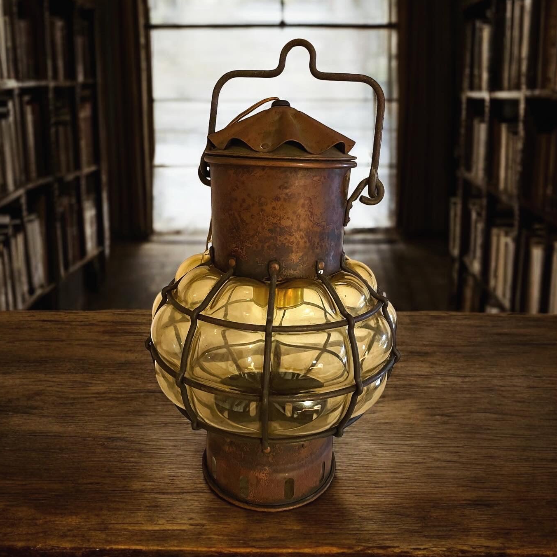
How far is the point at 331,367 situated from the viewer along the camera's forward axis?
572mm

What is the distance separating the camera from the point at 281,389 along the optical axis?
574mm

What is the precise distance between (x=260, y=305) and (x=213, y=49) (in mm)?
4689

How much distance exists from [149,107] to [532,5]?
3284 millimetres

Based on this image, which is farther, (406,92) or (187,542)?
(406,92)

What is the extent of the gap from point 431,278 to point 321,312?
371 centimetres

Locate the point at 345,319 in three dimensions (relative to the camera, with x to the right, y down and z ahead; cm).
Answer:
(6, 3, 55)

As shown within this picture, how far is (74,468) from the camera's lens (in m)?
0.65

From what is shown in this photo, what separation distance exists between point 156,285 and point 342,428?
3.55 meters

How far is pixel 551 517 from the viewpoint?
0.58 metres

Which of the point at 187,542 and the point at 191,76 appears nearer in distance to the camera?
the point at 187,542

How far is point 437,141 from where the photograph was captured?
499 centimetres

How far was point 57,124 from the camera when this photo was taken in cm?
340

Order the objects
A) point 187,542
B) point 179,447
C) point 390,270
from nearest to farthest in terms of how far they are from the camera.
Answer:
point 187,542 → point 179,447 → point 390,270

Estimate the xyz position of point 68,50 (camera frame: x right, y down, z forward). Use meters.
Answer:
(-1.16, -1.26, 3.53)

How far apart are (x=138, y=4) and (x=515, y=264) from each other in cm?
350

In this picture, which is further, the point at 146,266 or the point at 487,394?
the point at 146,266

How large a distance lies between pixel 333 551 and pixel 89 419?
0.35m

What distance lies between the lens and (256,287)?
1.90 feet

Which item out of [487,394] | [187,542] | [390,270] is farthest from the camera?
[390,270]

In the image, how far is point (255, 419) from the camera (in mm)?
566

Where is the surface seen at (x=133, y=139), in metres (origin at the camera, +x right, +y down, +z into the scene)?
(-1.11, -1.06, 4.89)

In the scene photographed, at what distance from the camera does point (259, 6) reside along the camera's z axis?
4813mm
